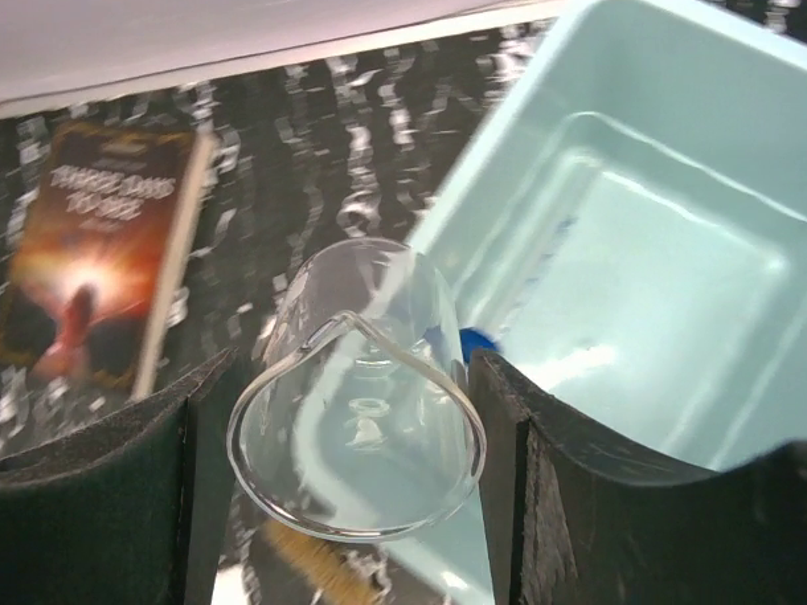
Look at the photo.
I need to know which of the brown brush and the dark-covered book is farther from the camera. Use a full sentence. In this photo, of the brown brush and the dark-covered book, the more distant one is the dark-covered book.
Before I go further, how long is the dark-covered book? Use a full sentence. The object referred to as the dark-covered book is roughly 206 mm long.
